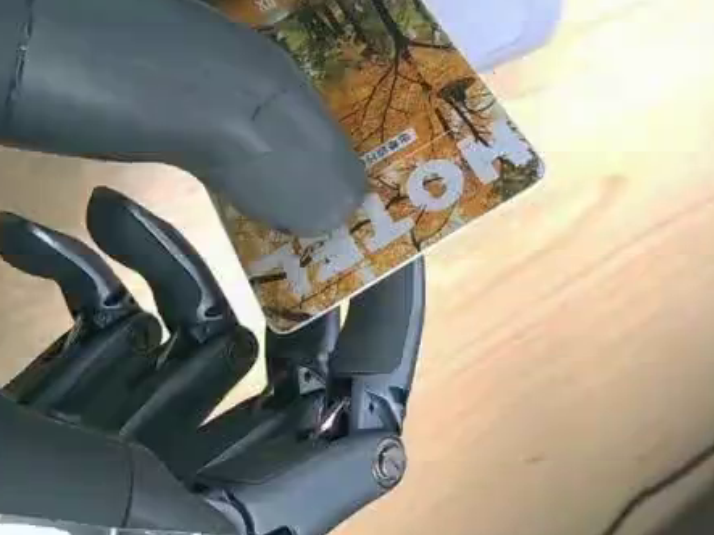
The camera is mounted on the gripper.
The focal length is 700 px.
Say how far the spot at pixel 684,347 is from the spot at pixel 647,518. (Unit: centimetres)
9.9 cm
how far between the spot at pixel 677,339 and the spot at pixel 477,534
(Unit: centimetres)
14.5 cm
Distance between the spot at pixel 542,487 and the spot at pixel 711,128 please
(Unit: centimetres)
18.6 cm
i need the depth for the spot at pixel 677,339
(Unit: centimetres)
35.9 cm
